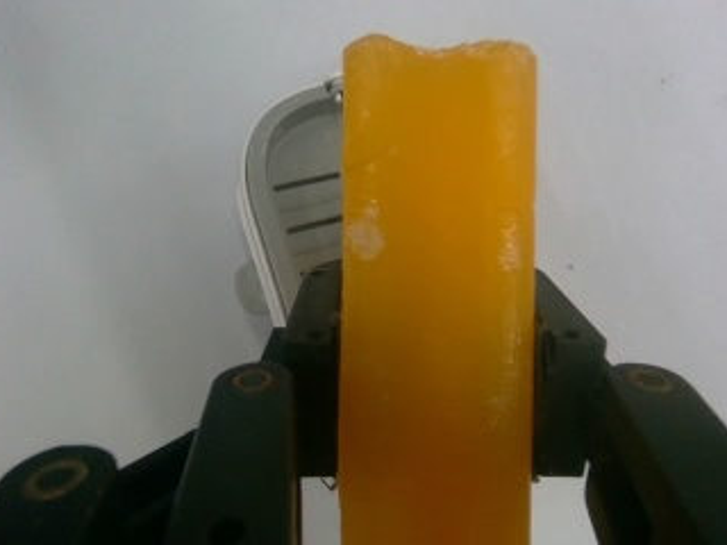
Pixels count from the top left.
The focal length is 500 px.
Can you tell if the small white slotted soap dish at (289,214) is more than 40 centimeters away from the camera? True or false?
false
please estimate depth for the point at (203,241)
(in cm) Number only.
22
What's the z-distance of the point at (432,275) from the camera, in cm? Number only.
7
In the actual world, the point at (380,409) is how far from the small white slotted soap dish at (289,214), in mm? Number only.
111
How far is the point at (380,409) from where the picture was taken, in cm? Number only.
7
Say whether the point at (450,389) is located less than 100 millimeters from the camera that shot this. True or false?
true
